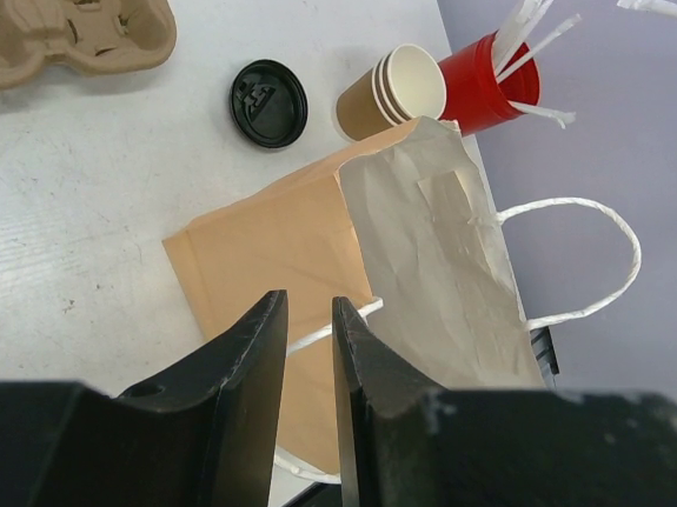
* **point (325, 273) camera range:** 241 mm
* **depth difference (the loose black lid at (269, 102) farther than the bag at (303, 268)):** 243 mm
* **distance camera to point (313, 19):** 569 mm
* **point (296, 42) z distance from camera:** 548 mm
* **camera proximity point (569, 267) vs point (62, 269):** point (62, 269)
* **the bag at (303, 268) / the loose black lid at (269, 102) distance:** 303 mm
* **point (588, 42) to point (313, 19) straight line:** 390 mm
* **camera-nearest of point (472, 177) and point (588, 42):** point (472, 177)
